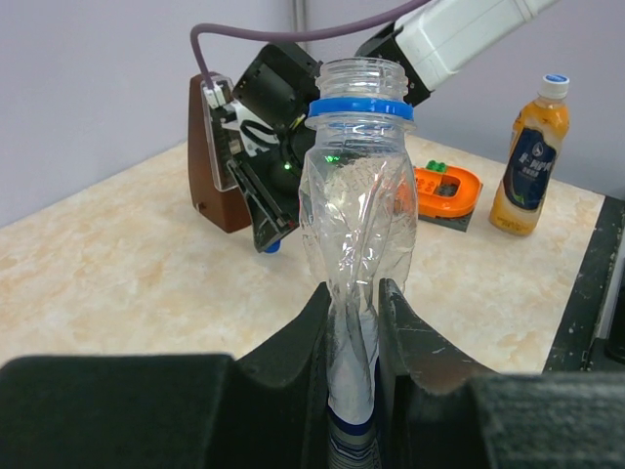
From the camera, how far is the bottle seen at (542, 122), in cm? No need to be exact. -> 51 cm
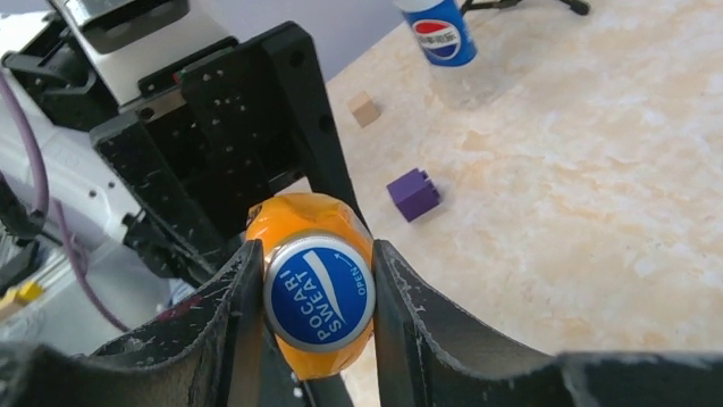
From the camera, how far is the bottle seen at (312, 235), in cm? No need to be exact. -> 13 cm
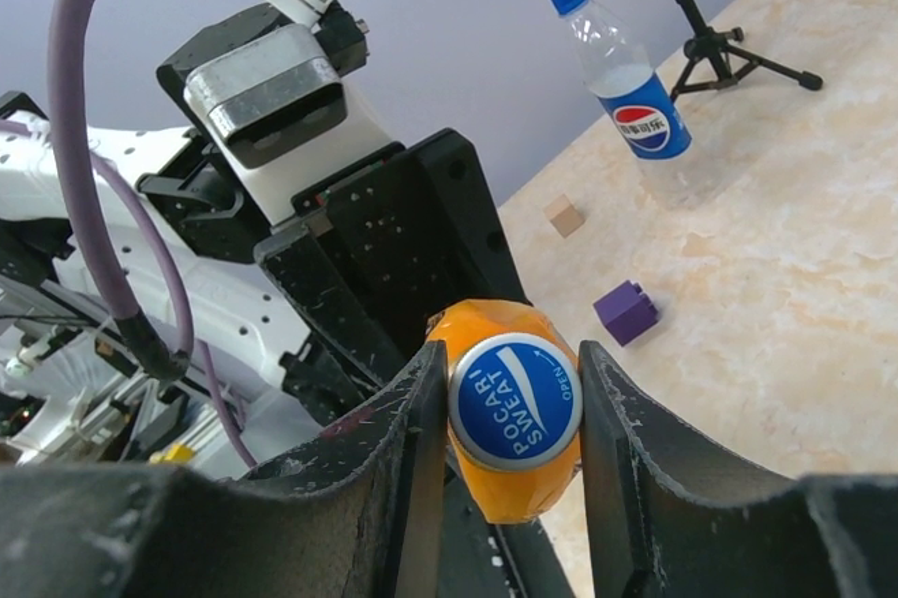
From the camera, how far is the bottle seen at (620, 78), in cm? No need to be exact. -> 48 cm
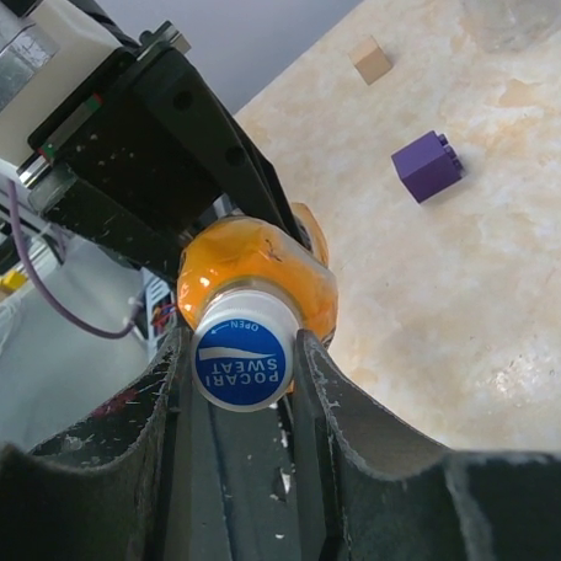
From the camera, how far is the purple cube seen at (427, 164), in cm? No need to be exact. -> 40 cm
